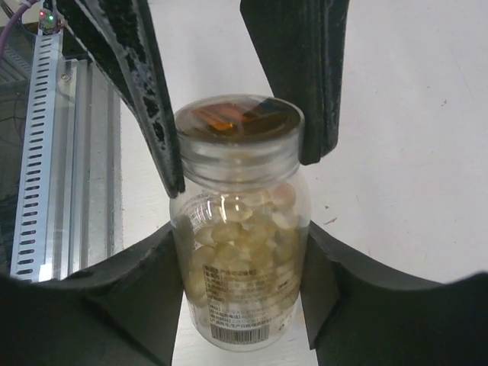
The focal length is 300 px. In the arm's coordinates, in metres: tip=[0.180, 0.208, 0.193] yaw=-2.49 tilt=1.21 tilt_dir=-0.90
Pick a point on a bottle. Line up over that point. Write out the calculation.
Bottle: at (241, 213)
Where the gripper would land: (242, 220)
Offset right in the picture ≈ 0.004 m
Offset up in the picture ≈ -0.012 m (measured parallel to the ground, though from here the point appears above the landing spot)
Picture right, in the arm's axes = (cos(yaw), sin(yaw)) = (cos(-2.49), sin(-2.49)) = (-0.795, -0.606)
Picture up, in the arm's axes = (-sin(yaw), cos(yaw)) = (0.606, -0.795)
Move = offset right * picture right + offset up * picture up = 0.004 * (-0.795, -0.606) + (-0.012) * (0.606, -0.795) = (-0.010, 0.007) m
New position = tip + move = (0.180, 0.208) + (-0.010, 0.007) = (0.170, 0.215) m
Distance to move = sqrt((-0.010)^2 + 0.007^2) = 0.012 m
Lined up to begin with (within 0.02 m)? 0.012 < 0.02, so yes
